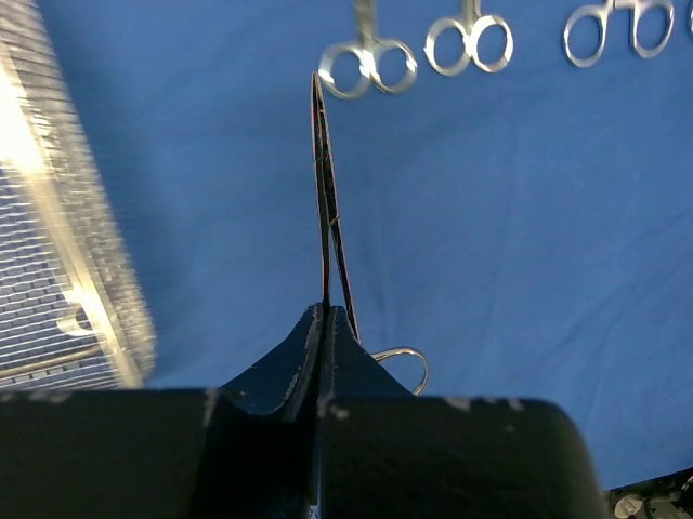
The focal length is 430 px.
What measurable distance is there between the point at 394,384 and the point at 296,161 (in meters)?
0.19

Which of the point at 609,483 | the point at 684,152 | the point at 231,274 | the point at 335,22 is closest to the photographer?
the point at 335,22

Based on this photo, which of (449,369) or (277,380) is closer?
(277,380)

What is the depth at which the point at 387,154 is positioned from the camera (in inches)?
10.13

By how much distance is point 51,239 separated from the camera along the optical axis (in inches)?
7.01

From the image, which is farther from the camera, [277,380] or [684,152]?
[684,152]

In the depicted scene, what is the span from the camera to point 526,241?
295mm

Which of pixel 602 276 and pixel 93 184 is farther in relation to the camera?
pixel 602 276

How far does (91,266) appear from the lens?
7.24 inches

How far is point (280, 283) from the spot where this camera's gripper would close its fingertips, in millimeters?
128

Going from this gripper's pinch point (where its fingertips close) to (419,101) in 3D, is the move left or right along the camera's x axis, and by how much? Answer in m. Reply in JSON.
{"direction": "right", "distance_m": 0.049}

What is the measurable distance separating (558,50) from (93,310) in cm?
29.2

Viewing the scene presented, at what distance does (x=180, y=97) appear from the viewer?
0.745 ft

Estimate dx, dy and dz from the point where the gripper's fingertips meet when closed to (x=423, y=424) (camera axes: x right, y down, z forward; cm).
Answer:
(1.1, -0.5, -11.8)

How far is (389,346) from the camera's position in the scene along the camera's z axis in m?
0.30

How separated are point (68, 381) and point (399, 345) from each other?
8.52 inches

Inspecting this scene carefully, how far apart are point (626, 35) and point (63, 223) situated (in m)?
0.33

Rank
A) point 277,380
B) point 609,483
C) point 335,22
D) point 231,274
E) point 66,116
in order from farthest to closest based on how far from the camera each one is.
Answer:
point 609,483, point 231,274, point 335,22, point 66,116, point 277,380

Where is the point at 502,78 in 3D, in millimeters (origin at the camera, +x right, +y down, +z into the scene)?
(96, -112, 255)

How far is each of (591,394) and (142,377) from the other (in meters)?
0.34

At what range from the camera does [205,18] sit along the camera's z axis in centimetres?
21.7

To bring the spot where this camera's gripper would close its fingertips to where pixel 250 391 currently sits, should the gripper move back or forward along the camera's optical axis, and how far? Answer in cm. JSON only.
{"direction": "back", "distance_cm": 7.5}

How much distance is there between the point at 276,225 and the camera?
25.9cm

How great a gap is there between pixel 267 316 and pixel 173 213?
0.09m

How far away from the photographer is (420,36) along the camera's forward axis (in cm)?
23.9

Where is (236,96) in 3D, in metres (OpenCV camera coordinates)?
(-0.059, -0.092, 0.232)

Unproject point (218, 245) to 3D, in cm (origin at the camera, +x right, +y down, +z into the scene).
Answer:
(-7.6, -1.1, 25.7)
